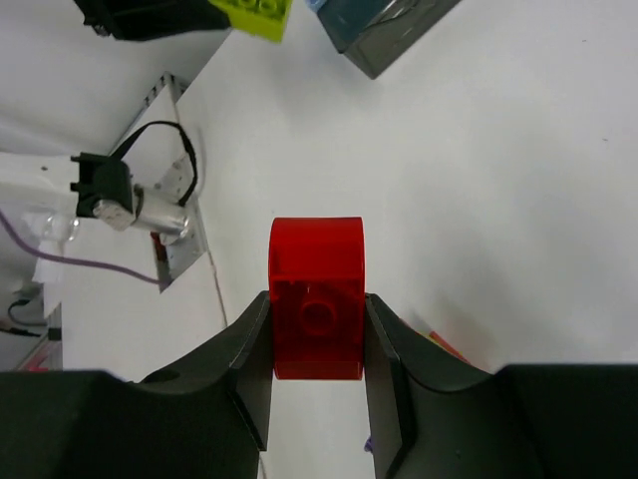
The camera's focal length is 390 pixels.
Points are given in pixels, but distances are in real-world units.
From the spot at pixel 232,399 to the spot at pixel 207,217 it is 56.1 cm.
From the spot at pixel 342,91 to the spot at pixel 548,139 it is 24.8 cm.
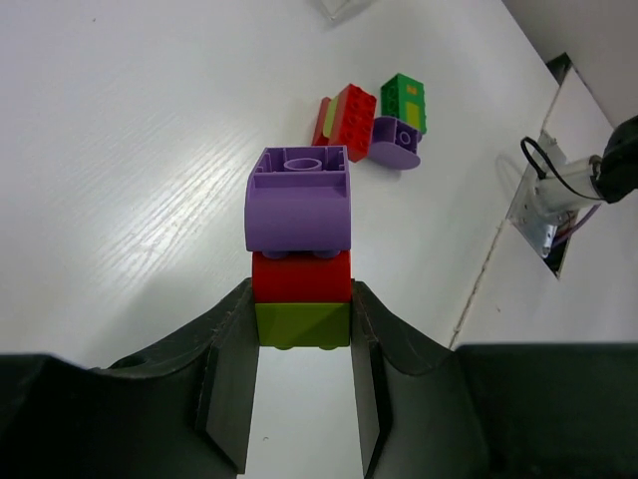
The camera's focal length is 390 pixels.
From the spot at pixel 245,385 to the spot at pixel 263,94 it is 31.7 cm.
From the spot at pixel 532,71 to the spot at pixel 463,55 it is 18.0 cm.
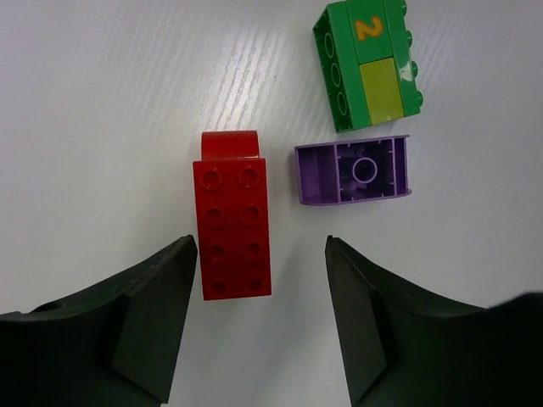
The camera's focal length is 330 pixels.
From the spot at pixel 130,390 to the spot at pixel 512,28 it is 27.1 cm.
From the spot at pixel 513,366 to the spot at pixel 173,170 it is 18.3 cm.
